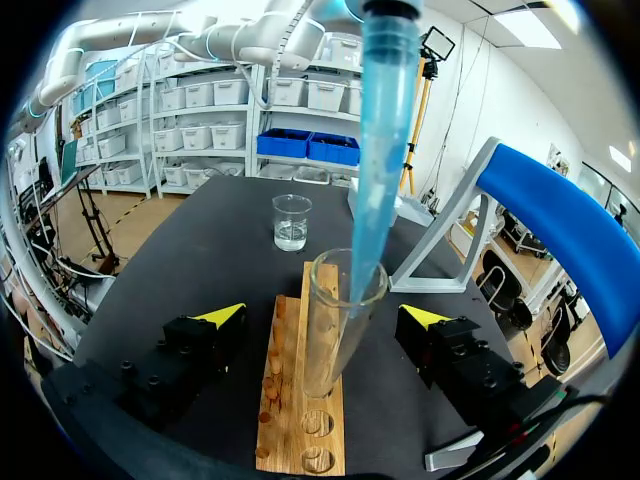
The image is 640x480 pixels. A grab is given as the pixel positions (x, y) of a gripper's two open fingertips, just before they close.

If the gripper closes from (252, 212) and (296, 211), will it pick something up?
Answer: No

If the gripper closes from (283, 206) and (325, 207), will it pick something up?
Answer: No

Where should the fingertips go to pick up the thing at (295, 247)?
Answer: [[266, 217], [315, 220]]

